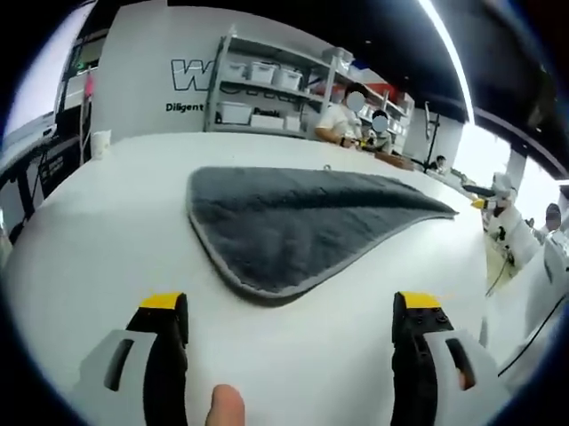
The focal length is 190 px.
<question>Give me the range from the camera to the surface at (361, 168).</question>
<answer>Approx. 70.4 centimeters.</answer>
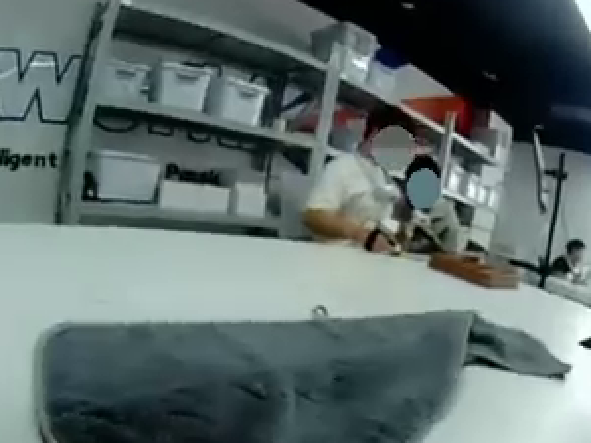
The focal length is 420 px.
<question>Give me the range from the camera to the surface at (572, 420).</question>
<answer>Approx. 35.3 centimeters.</answer>
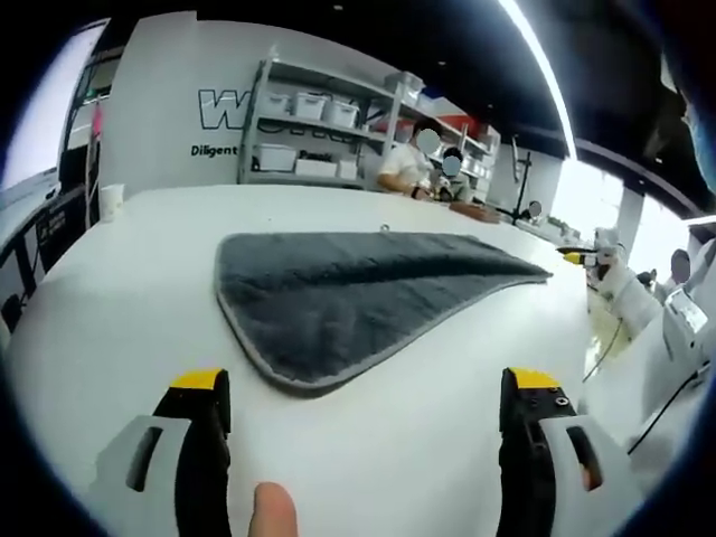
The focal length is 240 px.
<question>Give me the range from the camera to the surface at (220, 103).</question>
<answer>Approx. 169.4 centimeters.</answer>
